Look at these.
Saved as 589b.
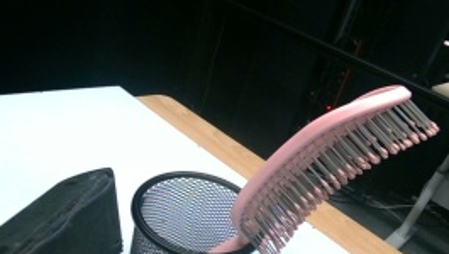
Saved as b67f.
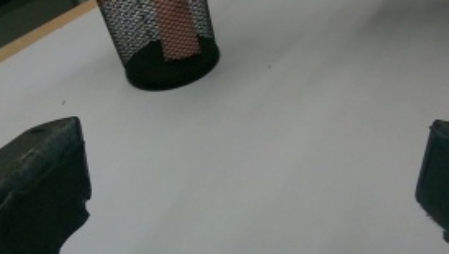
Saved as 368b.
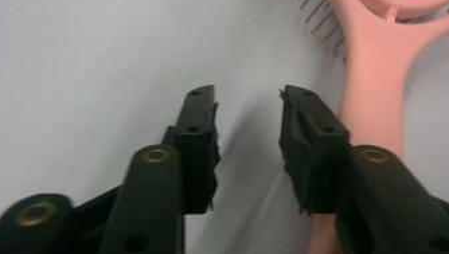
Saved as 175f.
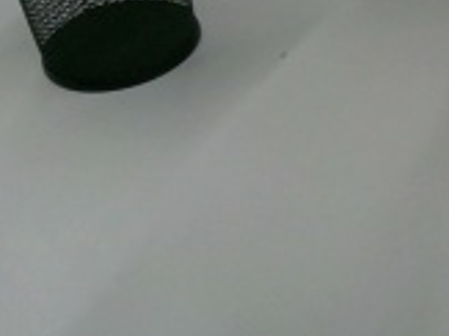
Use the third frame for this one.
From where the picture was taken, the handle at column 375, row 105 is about 8.4 cm away.
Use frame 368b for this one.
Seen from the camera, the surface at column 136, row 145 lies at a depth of 12.5 cm.
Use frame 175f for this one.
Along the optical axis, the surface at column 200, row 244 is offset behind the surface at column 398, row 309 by 3.0 cm.
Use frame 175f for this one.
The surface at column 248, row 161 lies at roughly 23.1 cm from the camera.
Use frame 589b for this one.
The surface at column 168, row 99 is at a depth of 69.2 cm.
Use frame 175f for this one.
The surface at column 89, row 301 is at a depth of 19.0 cm.
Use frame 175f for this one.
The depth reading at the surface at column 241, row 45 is 29.8 cm.
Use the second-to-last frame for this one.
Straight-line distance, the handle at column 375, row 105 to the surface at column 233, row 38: 6.9 cm.
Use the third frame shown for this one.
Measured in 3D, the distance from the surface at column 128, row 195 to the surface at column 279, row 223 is 6.9 cm.
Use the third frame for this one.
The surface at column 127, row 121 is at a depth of 12.8 cm.
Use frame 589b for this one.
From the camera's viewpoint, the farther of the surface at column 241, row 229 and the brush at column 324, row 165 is the surface at column 241, row 229.
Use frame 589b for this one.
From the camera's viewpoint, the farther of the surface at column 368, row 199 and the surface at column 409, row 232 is the surface at column 368, row 199.
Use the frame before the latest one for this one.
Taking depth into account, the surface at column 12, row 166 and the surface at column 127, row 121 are 5.5 cm apart.
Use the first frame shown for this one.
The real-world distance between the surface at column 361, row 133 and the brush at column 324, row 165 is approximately 2.3 cm.
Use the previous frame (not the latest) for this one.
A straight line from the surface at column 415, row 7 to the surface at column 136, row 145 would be 11.6 cm long.
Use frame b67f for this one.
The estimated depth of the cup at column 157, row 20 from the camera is 25.7 cm.
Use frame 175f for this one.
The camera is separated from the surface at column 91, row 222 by 21.8 cm.
